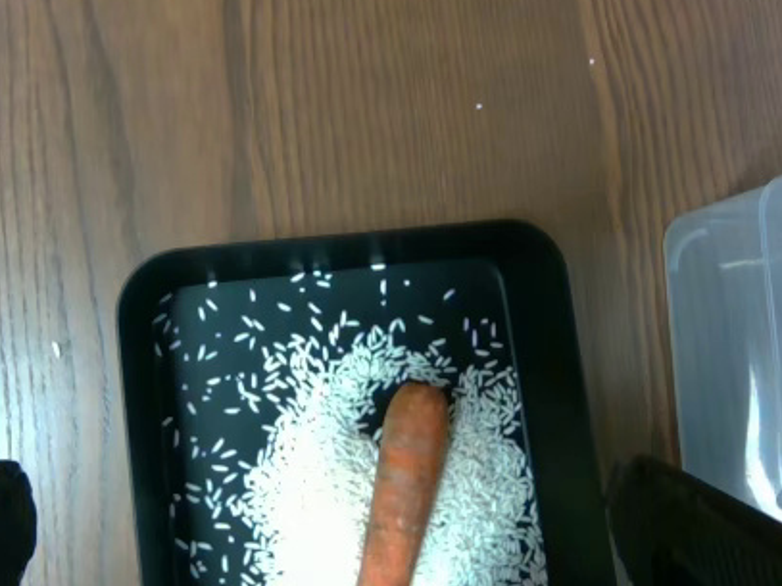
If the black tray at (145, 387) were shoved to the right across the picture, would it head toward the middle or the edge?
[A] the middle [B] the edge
[A]
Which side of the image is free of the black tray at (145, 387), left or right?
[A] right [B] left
[A]
